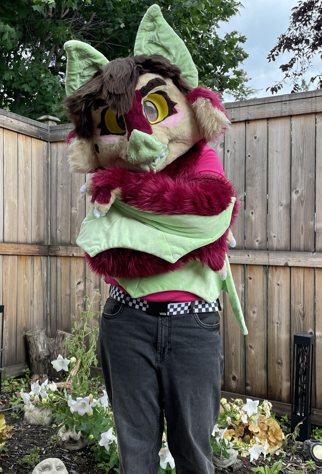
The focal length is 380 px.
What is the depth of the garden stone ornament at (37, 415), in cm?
259.4
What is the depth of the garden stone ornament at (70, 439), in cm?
227.1
